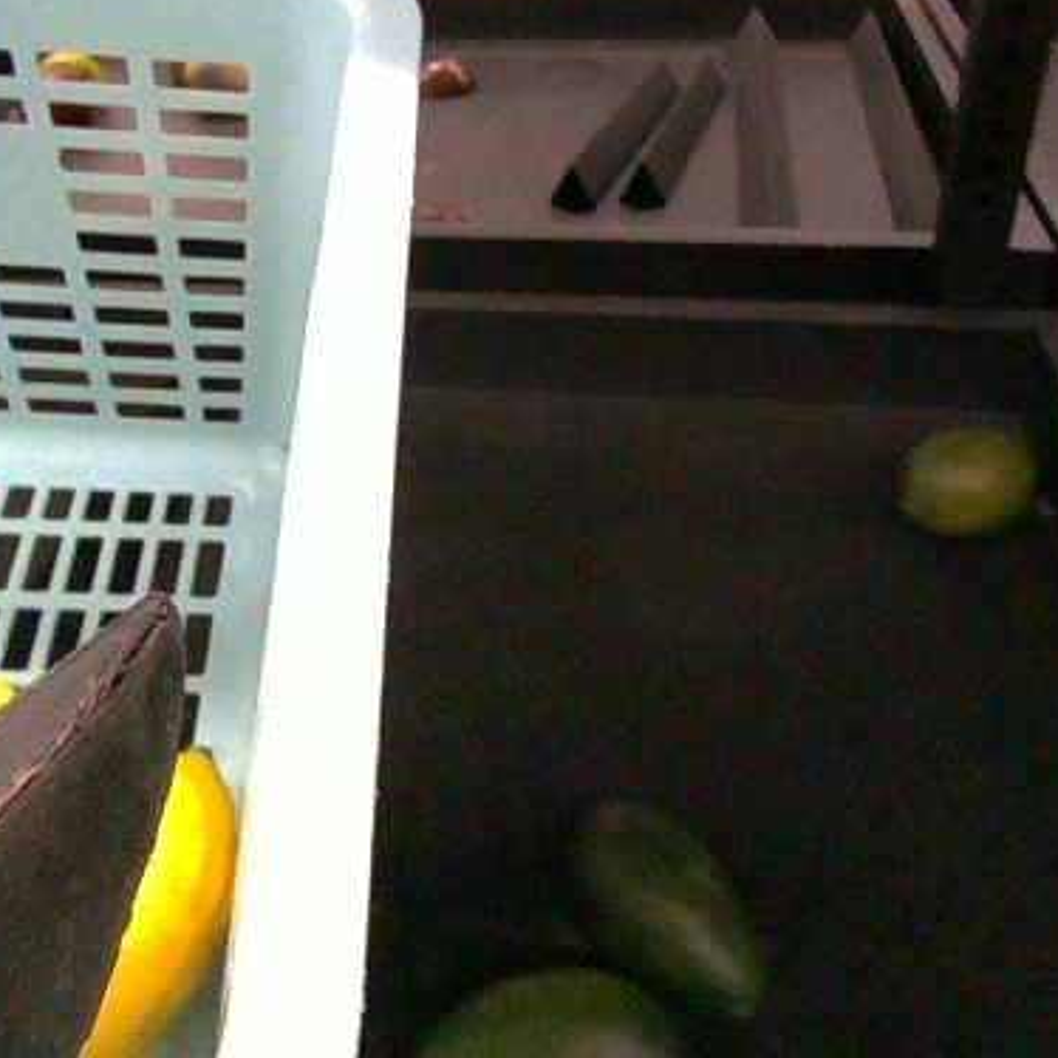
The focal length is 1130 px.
Any idea how wide the yellow-green fruit is in cm? Answer in JSON. Answer: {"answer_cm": 8.4}
How far does the camera sit from the yellow-green fruit in cm? Answer in JSON. Answer: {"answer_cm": 69.2}
